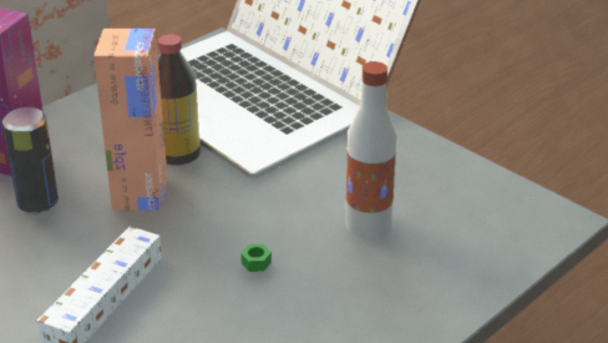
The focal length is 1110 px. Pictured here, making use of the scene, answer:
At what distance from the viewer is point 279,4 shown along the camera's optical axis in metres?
1.750

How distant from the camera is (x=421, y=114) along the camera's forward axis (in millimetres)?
2970

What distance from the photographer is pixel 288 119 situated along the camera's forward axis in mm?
1604

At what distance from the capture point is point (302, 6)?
1718 millimetres

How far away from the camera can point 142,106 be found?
4.447ft

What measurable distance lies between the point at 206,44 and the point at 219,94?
0.159 meters

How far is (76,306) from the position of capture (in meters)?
1.245

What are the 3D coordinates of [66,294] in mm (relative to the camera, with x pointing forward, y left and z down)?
(1260, 267, 139)

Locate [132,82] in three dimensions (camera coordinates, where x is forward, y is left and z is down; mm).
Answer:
(1336, 207, -107)

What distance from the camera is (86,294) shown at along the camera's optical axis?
1.260m

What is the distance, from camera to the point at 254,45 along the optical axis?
178.3cm

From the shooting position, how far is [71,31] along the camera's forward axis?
82.07 inches

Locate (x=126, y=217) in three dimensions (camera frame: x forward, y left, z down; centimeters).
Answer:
(143.5, 22.9, 5.9)
